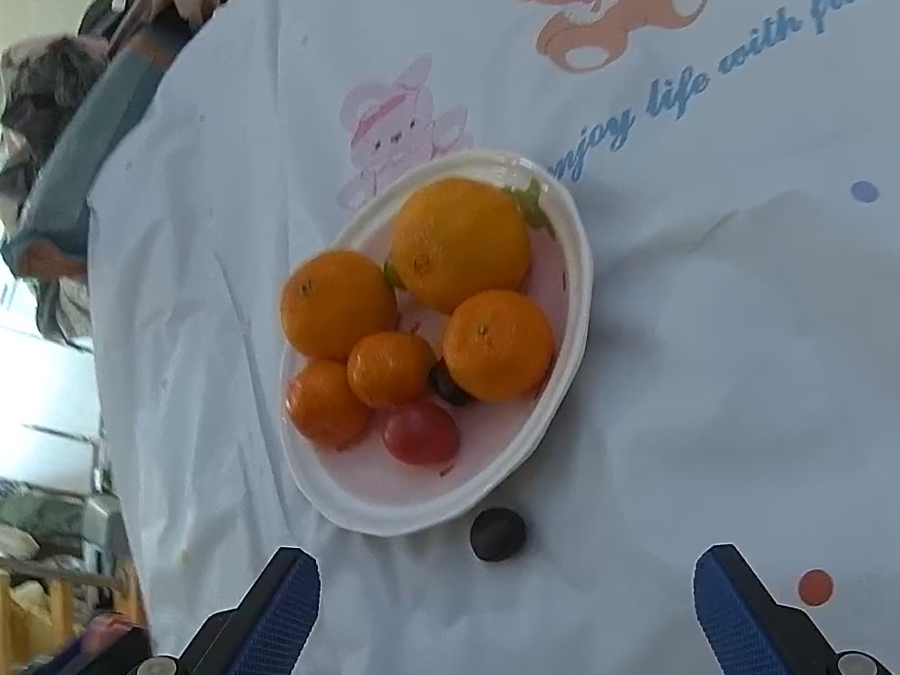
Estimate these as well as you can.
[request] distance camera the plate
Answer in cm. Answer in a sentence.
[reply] I'd estimate 27.1 cm.
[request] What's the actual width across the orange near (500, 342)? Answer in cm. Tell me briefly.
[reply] Roughly 4.4 cm.
